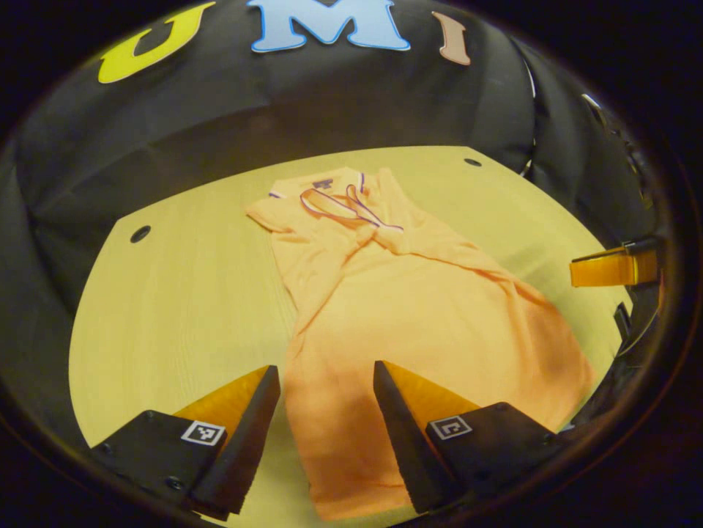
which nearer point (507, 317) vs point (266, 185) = point (507, 317)
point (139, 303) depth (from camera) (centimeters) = 23.7
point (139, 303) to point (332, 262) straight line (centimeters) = 30.0
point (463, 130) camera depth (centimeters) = 63.5
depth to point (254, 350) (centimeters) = 20.8
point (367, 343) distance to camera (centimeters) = 21.5
